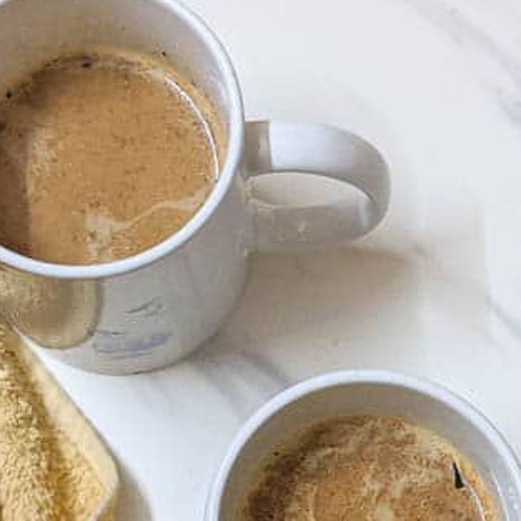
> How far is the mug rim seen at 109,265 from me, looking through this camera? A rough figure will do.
~21 inches
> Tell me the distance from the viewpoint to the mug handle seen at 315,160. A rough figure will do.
~22 inches
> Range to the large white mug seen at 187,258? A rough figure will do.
~22 inches
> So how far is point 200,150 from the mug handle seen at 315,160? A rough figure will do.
~2 inches
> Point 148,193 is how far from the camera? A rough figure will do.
~23 inches
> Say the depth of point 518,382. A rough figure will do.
~24 inches
